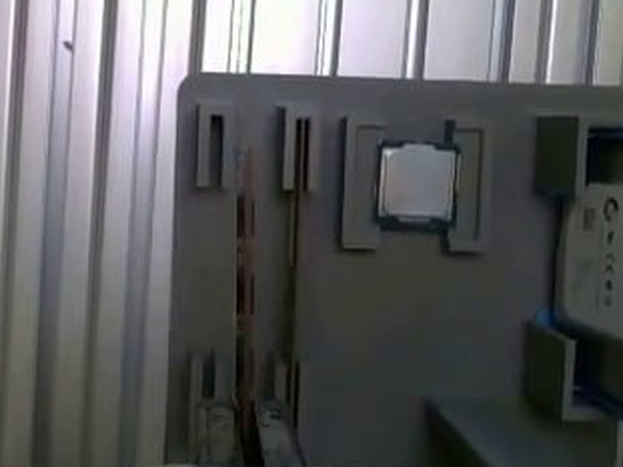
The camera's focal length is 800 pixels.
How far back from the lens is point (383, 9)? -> roughly 0.356 meters
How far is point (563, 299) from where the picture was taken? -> roughly 0.362 meters
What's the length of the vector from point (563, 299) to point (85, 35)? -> roughly 0.237 meters
